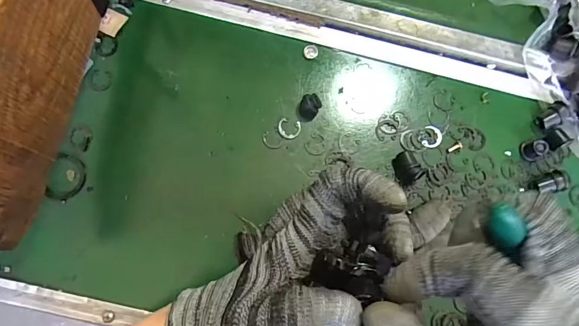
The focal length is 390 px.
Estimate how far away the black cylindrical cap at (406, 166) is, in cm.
32.2
